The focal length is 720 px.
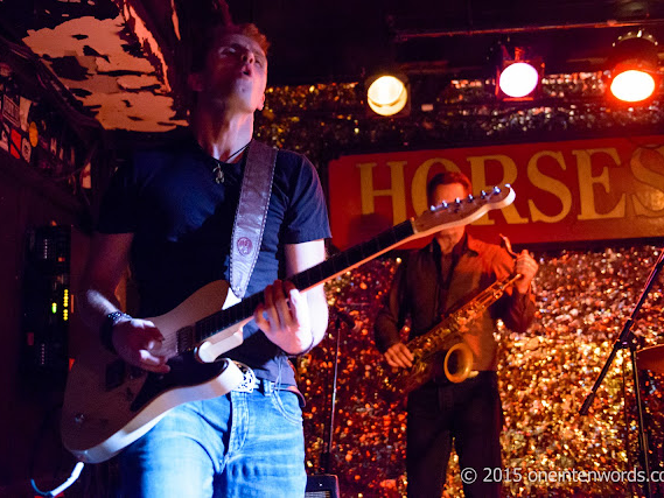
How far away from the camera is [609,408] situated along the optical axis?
5.80m

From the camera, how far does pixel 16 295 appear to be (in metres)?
4.08

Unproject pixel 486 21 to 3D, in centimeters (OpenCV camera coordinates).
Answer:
(123, -182, 573)

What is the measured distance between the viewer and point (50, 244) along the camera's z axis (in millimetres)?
4265

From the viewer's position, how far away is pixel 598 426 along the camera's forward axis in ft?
19.0

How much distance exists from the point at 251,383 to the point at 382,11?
4377 mm

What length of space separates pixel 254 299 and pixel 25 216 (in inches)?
112

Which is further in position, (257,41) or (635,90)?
(635,90)

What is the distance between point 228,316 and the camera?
77.6 inches

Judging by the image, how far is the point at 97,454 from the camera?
6.48ft

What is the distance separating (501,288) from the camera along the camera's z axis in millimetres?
4560

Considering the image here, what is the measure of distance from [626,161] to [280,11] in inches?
124

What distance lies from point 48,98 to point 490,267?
121 inches

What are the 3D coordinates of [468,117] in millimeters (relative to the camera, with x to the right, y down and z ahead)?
(1214, -1173, 6386)

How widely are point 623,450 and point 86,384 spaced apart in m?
4.84

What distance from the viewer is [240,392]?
1.92 m

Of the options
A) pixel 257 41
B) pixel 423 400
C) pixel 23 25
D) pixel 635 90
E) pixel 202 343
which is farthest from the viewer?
pixel 635 90

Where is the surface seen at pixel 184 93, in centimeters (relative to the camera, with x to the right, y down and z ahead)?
(-105, -111, 512)

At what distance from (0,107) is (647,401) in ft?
16.8

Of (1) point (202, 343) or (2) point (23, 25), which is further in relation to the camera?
(2) point (23, 25)

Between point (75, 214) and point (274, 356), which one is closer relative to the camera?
point (274, 356)

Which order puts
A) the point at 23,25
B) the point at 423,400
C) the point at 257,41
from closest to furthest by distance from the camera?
the point at 257,41 → the point at 23,25 → the point at 423,400

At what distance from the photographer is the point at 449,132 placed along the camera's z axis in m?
6.40
